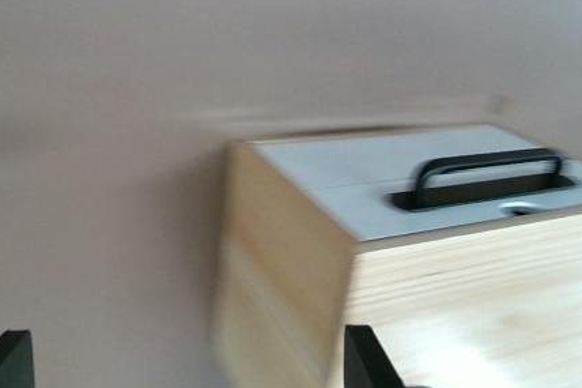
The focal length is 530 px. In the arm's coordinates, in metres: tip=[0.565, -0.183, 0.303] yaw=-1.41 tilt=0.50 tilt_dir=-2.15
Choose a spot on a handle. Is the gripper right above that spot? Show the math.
Handle: at (467, 162)
Where the gripper would land: (67, 74)
Error right in the image ≈ 0.279 m
Error up in the image ≈ -0.066 m
Image right, in the arm's axes = (cos(yaw), sin(yaw)) = (cos(-1.41), sin(-1.41)) = (0.160, -0.987)
Image up, in the arm's axes = (-sin(yaw), cos(yaw)) = (0.987, 0.160)
Move = error right × image right + error up × image up = 0.279 × (0.160, -0.987) + (-0.066) × (0.987, 0.160) = (-0.021, -0.286) m
Target = tip + move = (0.565, -0.183) + (-0.021, -0.286) = (0.544, -0.469) m
Distance to move = √((-0.021)² + (-0.286)²) = 0.287 m
Lined up (within 0.02 m)? 0.287 ≥ 0.02, so no
